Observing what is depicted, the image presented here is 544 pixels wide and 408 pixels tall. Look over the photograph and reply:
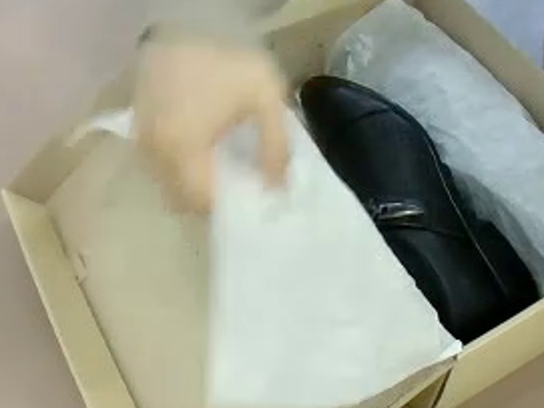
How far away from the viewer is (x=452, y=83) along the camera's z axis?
529 millimetres

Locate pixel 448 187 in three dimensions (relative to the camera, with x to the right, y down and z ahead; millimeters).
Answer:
(120, -12, 490)

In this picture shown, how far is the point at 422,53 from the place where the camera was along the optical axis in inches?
21.83

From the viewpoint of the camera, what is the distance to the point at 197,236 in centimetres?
56.1

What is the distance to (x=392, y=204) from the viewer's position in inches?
18.43

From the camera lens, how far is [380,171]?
1.583 ft

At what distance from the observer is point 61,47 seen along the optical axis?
2.518ft

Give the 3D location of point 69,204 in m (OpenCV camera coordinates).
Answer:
(-0.178, -0.002, 0.629)

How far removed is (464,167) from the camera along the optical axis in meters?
0.503

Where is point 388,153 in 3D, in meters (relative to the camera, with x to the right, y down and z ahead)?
(0.078, -0.034, 0.486)

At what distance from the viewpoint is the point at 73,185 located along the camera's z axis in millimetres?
635

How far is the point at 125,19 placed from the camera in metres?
0.775
